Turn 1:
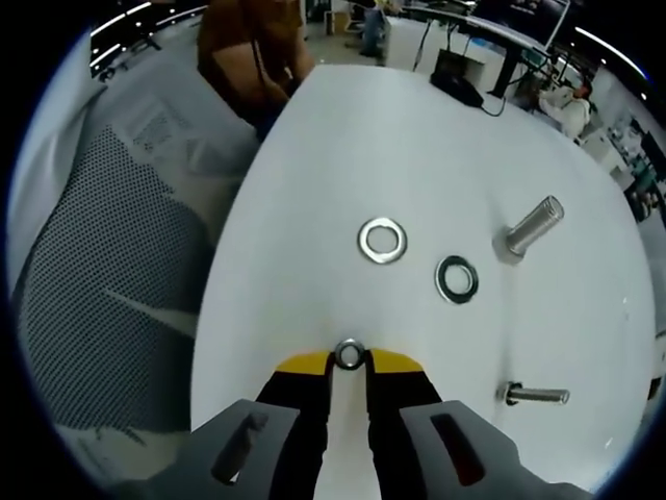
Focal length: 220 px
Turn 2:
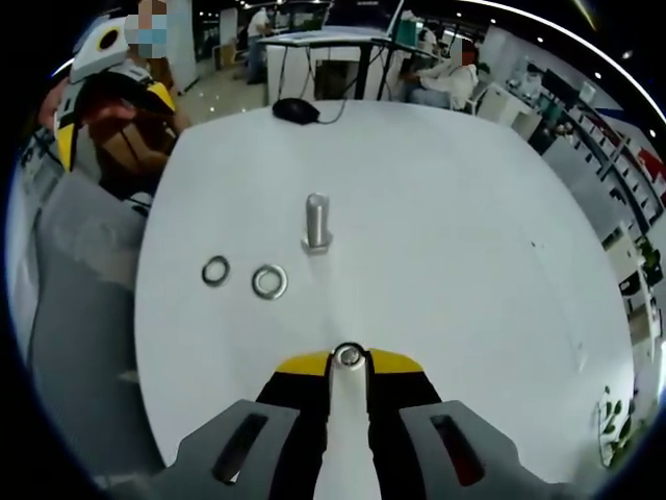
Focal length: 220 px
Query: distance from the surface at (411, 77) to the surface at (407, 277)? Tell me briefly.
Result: I'd say 184.5 centimeters.
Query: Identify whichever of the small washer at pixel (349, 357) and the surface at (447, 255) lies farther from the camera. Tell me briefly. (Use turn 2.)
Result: The surface at (447, 255).
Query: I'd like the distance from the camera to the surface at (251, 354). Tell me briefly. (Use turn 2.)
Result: Roughly 17.1 centimeters.
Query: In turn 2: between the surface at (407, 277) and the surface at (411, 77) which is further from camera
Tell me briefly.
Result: The surface at (411, 77), by depth.
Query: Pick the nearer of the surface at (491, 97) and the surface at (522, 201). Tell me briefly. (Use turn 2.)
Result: The surface at (522, 201) is in front.
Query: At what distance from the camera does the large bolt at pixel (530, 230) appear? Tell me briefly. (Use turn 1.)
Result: The large bolt at pixel (530, 230) sits about 11.5 centimeters away.
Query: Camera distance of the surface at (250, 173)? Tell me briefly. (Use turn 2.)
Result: I'd say 28.7 centimeters.
